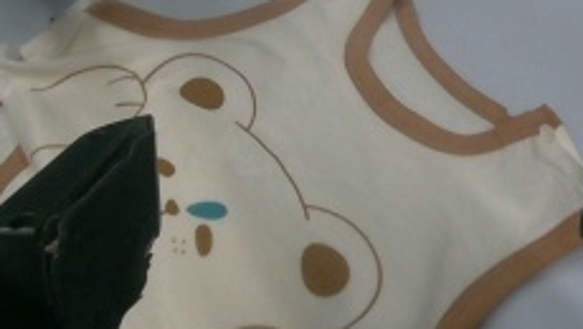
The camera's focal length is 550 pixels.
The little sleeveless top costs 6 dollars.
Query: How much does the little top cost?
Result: 6 dollars
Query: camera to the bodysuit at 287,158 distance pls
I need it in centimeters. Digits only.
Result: 25.9
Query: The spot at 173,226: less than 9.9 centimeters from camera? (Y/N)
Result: N
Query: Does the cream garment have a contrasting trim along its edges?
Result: Yes, its edges are trimmed in brown.
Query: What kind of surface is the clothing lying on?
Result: A plain, pale greyish surface
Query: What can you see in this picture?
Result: A cream sleeveless baby garment with an animal drawing, and a dark gripper finger
